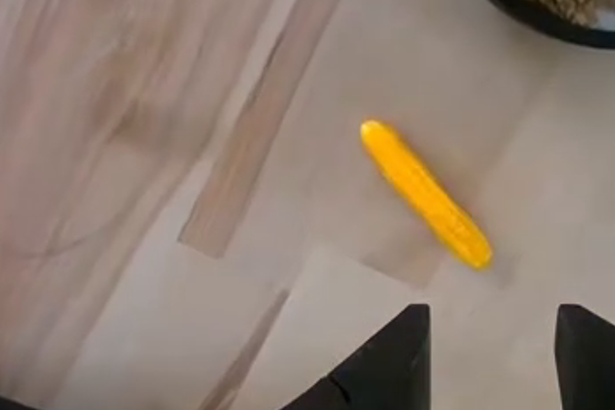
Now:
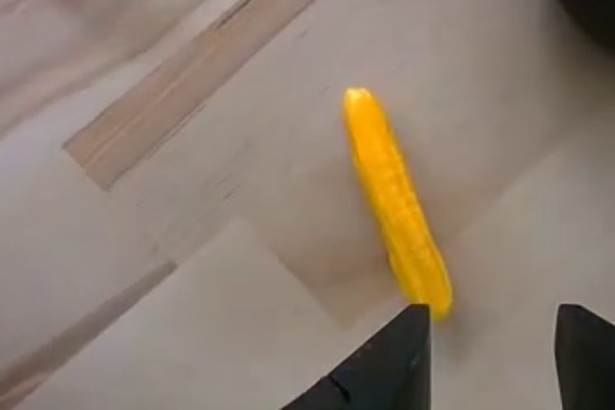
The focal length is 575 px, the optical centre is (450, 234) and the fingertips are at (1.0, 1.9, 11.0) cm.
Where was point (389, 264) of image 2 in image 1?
[438, 240]
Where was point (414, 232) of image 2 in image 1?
[448, 216]
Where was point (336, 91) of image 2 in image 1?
[354, 129]
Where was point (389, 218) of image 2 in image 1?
[426, 211]
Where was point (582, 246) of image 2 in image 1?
[574, 175]
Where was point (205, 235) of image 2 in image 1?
[301, 263]
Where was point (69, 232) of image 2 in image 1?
[208, 295]
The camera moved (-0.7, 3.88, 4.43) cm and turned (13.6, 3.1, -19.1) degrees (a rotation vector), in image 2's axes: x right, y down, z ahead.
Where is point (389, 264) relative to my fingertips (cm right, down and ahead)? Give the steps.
Same point in image 1: (438, 240)
Lens distortion: small
Without the rotation = (438, 240) rotated by (-13.6, -3.1, 19.1) degrees = (382, 367)
Shift in y = 367 − 264 = 103 px
Pixels from centre = 367 − 234 = 133 px
Depth = (focal length × move down − pixels from centre × move ahead) / shift = (575 × 3.88 − 133 × 4.43) / 103 = (2231 − 589.19) / 103 = 1641.81 / 103 = 15.9 cm
Right of the camera = (x − centre x) × depth / focal length = (389 − 450) × 15.9 / 575 = -1.7 cm
Down from the camera = (y − centre y) × depth / focal length = (264 − 234) × 15.9 / 575 = 0.8 cm
Offset = (right, down, depth) − fingertips = (-1.7, 0.8, 15.9) − (1.0, 1.9, 11.0) = (-2.7, -1.1, 4.9) cm
If I closed now, would that point be between the fingertips? no
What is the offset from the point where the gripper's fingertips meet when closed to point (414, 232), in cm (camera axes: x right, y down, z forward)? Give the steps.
Same point in image 1: (448, 216)
Lens distortion: small
Without the rotation = (448, 216) rotated by (-13.6, -3.1, 19.1) degrees = (400, 347)
Shift in y = 347 − 232 = 115 px
Pixels from centre = 347 − 234 = 113 px
Depth = (focal length × move down − pixels from centre × move ahead) / shift = (575 × 3.88 − 113 × 4.43) / 115 = (2231 − 500.59) / 115 = 1730.41 / 115 = 15.0 cm
Right of the camera = (x − centre x) × depth / focal length = (414 − 450) × 15.0 / 575 = -0.9 cm
Down from the camera = (y − centre y) × depth / focal length = (232 − 234) × 15.0 / 575 = -0.1 cm
Offset = (right, down, depth) − fingertips = (-0.9, -0.1, 15.0) − (1.0, 1.9, 11.0) = (-1.9, -2.0, 4.0) cm
If I closed now, would that point be between the fingertips? no
